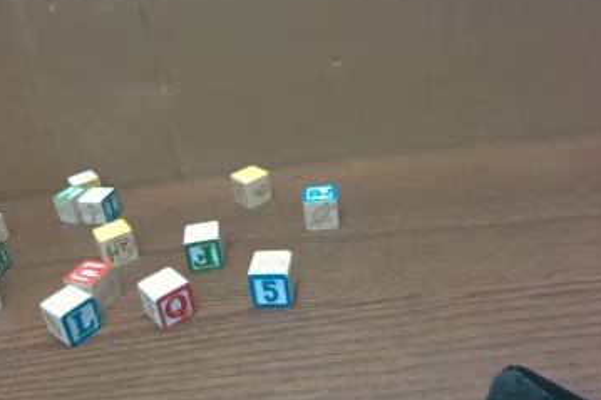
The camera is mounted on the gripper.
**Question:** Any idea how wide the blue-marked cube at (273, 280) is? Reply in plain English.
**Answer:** 3 cm, roughly.

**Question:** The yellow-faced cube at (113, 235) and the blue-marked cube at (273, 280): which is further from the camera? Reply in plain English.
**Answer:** That would be the yellow-faced cube.

